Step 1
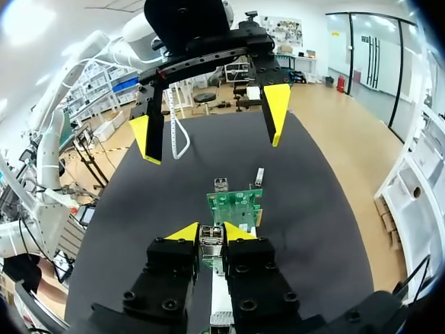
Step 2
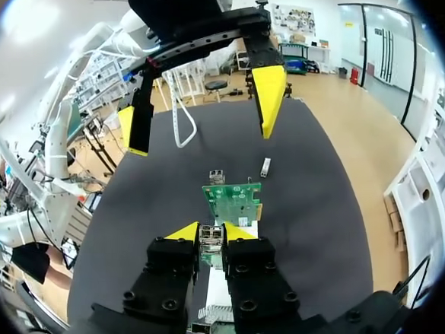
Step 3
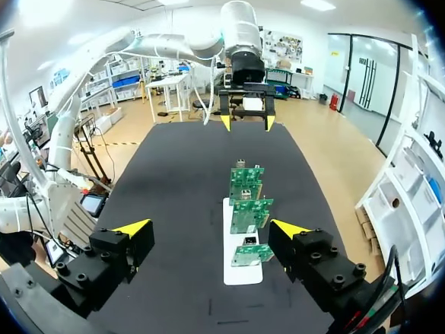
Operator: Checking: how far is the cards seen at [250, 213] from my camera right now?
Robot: around 10.6 inches
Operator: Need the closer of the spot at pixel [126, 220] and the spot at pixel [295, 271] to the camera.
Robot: the spot at pixel [295, 271]
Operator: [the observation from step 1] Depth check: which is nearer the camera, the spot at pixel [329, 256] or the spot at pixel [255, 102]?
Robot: the spot at pixel [329, 256]
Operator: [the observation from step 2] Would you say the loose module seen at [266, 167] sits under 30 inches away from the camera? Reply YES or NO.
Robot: YES
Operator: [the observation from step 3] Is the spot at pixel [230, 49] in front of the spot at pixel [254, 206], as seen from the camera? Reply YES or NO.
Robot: NO
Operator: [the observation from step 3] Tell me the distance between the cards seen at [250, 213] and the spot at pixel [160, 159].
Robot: around 16.3 inches
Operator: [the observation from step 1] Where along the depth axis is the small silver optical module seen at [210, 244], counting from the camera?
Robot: around 4.2 inches
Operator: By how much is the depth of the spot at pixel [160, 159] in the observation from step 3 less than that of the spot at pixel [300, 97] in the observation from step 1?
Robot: 80.1 inches
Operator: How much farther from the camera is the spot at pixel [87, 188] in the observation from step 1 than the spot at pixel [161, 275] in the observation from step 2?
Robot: 58.8 inches
